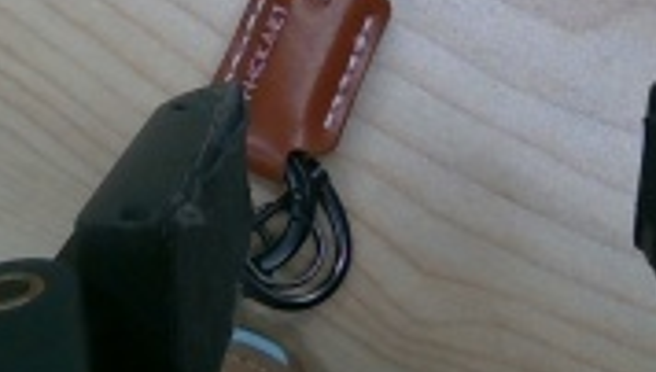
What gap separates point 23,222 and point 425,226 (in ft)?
0.24

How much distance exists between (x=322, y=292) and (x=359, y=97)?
1.44 inches

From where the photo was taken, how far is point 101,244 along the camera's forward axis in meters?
0.07

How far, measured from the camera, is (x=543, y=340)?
150 mm

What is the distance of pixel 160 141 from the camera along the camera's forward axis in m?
0.09

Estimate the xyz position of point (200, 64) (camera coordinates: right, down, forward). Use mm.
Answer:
(-24, -23, 153)

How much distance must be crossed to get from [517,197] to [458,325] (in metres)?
0.03

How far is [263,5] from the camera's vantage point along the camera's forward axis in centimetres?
14.2

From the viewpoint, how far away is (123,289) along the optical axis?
72 mm

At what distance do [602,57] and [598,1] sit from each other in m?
0.01

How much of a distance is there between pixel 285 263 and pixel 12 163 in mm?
55

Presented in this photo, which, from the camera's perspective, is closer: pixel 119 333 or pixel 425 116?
pixel 119 333

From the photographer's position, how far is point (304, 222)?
0.474ft

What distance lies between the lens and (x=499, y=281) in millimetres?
150

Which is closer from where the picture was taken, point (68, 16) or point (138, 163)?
point (138, 163)

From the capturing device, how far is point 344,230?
0.15m

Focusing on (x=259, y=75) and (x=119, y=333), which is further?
(x=259, y=75)

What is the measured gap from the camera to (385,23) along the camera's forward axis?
143mm

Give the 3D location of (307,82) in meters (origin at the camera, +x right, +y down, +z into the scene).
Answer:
(-0.003, -0.018, 0.139)

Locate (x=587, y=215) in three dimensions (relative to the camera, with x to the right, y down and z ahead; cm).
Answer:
(4.9, 0.5, 14.9)

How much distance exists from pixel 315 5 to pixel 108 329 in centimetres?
8.1
